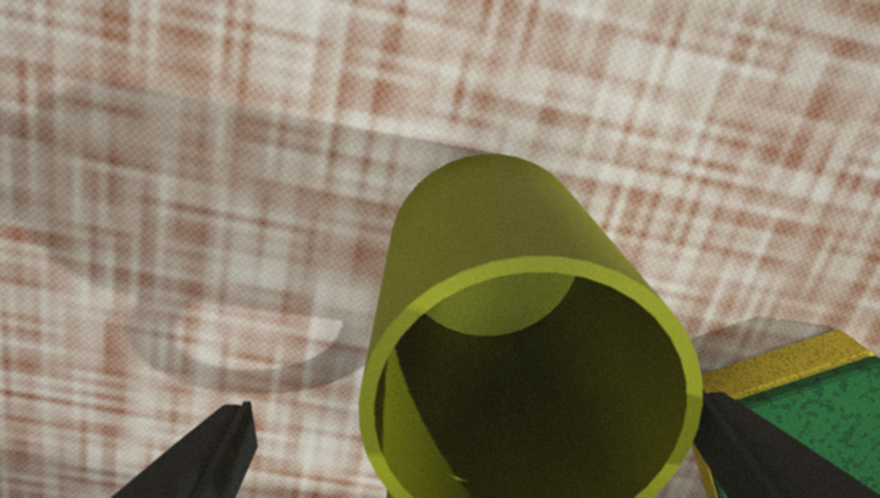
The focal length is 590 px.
(1) What is the distance that the fingertips are from the mug, in inches?
Solution: 2.8 inches
(2) Do you know how far the fingertips are from the sponge, in inches?
Solution: 5.2 inches
(3) How far away from the fingertips is the point at [368, 157], in inches?
Solution: 3.7 inches
(4) How far apart are the fingertips and the point at [832, 116], in inches?
Solution: 6.0 inches
(5) Estimate the left/right move needed to align the gripper with the point at [610, 170]. In inches, please.
Solution: 1.9 inches right
(6) how much further does the gripper need to advance to be level with the point at [610, 170]
In inches, please.
Solution: 3.2 inches
(7) In the picture from the camera on the wrist, what's the up/down difference between the point at [610, 170] and the gripper's direction line, in inches?
Solution: 1.4 inches up
